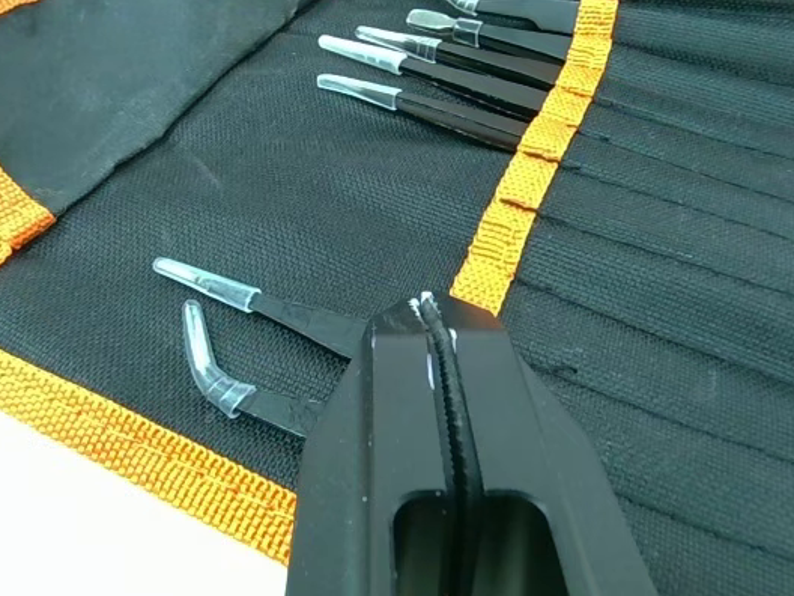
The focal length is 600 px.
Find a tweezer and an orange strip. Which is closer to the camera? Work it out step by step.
Tweezer: pixel (493, 130), depth ≈ 14.0 cm
Orange strip: pixel (487, 273), depth ≈ 11.5 cm
Depths: 11.5 < 14.0
Answer: orange strip
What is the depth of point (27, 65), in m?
0.141
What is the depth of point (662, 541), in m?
0.085
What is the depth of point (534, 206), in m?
0.123
